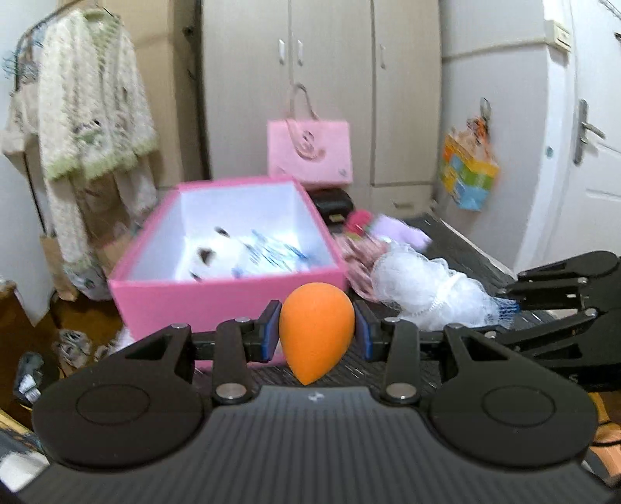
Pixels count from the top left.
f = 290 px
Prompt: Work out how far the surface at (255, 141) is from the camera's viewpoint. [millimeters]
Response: 1121 millimeters

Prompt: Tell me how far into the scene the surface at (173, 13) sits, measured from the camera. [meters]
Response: 0.876 meters

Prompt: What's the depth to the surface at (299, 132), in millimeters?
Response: 1062 millimeters

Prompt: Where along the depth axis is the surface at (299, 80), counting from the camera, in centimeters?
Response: 103.9 centimeters

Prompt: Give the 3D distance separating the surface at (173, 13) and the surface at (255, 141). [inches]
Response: 30.1 inches

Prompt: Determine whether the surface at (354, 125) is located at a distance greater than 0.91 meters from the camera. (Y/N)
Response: Y

